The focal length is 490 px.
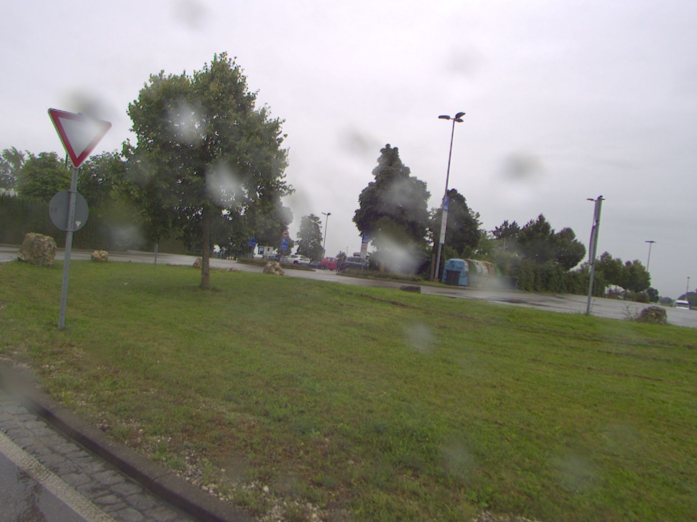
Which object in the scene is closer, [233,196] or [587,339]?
[587,339]

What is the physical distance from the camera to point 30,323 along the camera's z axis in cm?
672

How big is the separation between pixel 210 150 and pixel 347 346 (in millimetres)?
6489

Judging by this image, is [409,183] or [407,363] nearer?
[407,363]

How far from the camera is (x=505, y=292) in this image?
31.7 m

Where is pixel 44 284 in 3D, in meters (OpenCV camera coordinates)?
(-6.91, 0.52, 10.56)

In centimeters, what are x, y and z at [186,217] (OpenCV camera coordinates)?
(-427, -112, 1252)

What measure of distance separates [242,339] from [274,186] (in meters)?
6.42

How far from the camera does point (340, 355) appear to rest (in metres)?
7.23

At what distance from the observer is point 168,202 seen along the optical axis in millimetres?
10587

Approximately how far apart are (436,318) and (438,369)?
371cm

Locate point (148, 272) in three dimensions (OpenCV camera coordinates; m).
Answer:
(-6.64, 0.37, 15.65)

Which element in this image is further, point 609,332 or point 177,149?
point 177,149

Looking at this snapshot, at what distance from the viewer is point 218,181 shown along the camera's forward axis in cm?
1091

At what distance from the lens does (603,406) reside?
613 centimetres

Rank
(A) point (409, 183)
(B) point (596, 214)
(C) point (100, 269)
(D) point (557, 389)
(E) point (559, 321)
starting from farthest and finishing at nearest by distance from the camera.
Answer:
(A) point (409, 183) → (C) point (100, 269) → (B) point (596, 214) → (E) point (559, 321) → (D) point (557, 389)

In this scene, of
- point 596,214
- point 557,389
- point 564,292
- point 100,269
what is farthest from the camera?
point 564,292

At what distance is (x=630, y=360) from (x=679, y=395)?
163 cm

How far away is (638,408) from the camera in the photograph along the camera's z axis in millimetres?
6086

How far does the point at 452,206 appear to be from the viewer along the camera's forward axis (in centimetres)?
3827

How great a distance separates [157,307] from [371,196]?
20.5 meters

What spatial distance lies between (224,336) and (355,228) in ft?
74.9

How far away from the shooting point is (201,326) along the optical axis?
8157 millimetres
